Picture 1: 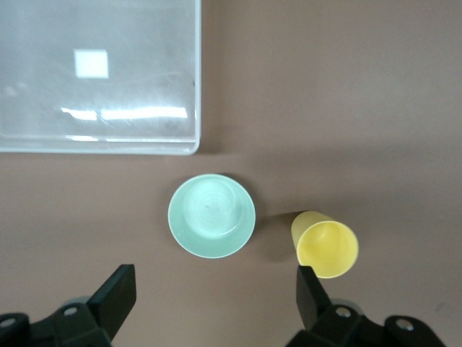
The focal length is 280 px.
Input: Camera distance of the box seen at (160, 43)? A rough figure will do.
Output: Approx. 39 cm.
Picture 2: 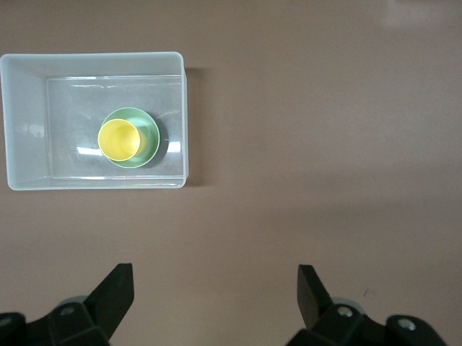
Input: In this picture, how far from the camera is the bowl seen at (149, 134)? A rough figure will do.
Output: Approx. 55 cm.
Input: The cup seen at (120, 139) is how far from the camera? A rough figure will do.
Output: Approx. 53 cm.
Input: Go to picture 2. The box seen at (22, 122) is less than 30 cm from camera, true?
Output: No.
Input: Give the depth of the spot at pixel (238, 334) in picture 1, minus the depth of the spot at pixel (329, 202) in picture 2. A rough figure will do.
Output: -15 cm.
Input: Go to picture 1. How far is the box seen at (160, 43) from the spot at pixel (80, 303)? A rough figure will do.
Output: Approx. 37 cm.
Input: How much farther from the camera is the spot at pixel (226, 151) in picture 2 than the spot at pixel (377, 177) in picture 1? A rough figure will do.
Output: 18 cm.
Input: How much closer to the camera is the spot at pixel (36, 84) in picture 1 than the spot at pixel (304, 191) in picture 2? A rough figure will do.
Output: 21 cm.
